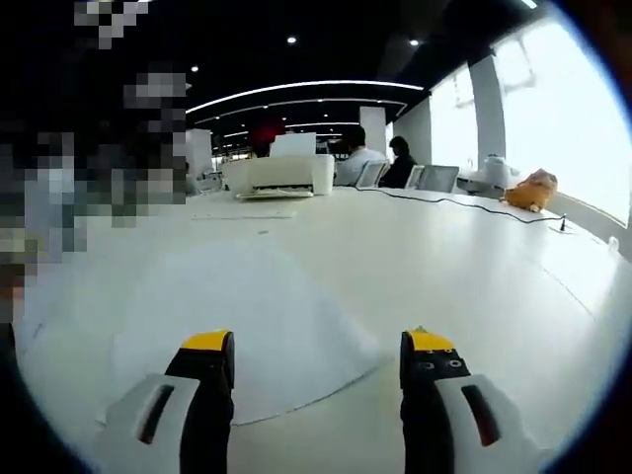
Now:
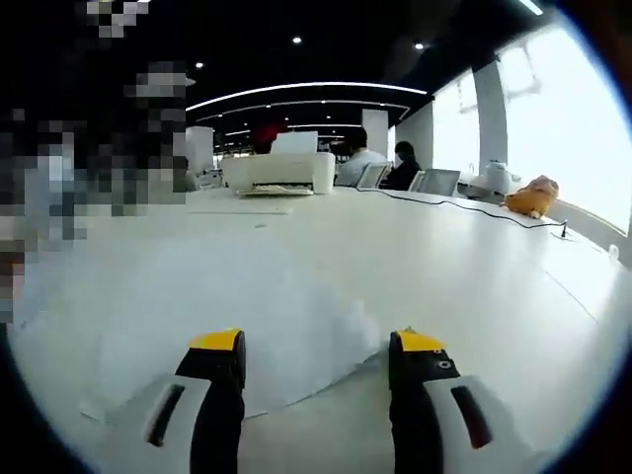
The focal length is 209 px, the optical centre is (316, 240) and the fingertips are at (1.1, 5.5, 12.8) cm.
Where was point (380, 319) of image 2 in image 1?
[378, 324]
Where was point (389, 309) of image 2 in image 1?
[387, 313]
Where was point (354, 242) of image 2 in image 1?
[354, 245]
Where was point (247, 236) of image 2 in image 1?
[248, 241]
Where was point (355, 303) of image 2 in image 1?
[353, 308]
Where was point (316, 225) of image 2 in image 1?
[317, 229]
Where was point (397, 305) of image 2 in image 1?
[395, 308]
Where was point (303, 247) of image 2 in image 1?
[305, 252]
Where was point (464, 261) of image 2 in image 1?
[463, 257]
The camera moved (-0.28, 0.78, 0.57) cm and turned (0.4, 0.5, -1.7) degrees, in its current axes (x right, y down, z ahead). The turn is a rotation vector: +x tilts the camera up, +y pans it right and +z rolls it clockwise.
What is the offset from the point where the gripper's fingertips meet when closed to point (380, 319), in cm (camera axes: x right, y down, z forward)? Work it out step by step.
In image 1: (378, 324)
Lens distortion: small
With the camera's turn undone = (378, 324) rotated by (-0.4, -0.5, 1.7) degrees = (374, 327)
Disparity in y = 327 - 319 = 8 px, too small to triangulate
Depth by eye ≈ 13.8 cm
Right of the camera ≈ 4.6 cm
Down from the camera ≈ 5.7 cm
Offset = (right, down, depth) - fingertips = (4.6, 5.7, 13.8) - (1.1, 5.5, 12.8) = (3.5, 0.2, 1.0) cm
Between the fingers? maybe
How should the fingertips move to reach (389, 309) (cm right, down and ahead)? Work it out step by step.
In image 1: (387, 313)
Lens distortion: small
With the camera's turn undone = (387, 313) rotated by (-0.4, -0.5, 1.7) degrees = (383, 316)
Disparity in y = 316 - 309 = 7 px, too small to triangulate
Depth by eye ≈ 14.9 cm
Right of the camera ≈ 5.7 cm
Down from the camera ≈ 5.4 cm
Offset = (right, down, depth) - fingertips = (5.7, 5.4, 14.9) - (1.1, 5.5, 12.8) = (4.6, -0.1, 2.1) cm
Between the fingers? no
